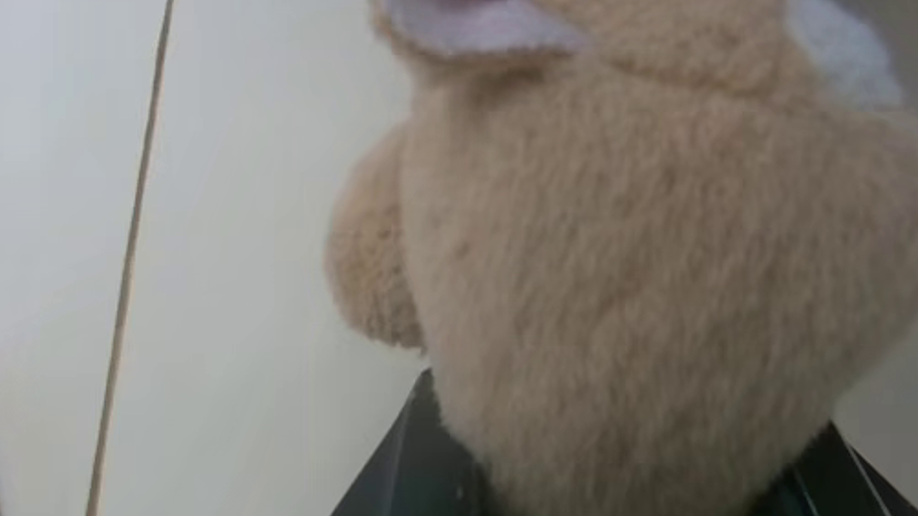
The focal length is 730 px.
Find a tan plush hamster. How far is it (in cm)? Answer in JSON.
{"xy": [655, 244], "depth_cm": 6.0}
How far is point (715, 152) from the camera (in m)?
0.061
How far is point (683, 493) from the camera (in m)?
0.063
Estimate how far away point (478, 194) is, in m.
0.065
